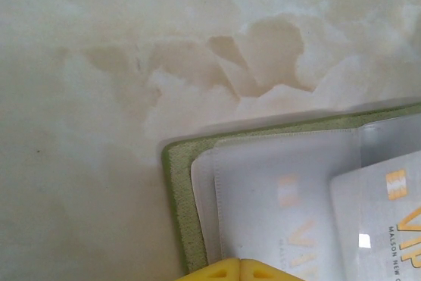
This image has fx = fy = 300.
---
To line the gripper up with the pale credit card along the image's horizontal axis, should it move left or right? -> right
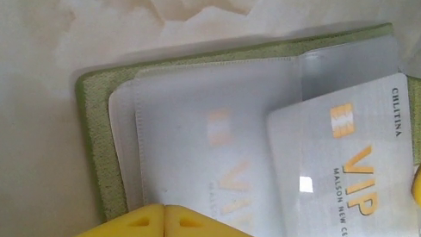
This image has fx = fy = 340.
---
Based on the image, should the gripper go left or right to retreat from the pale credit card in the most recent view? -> left
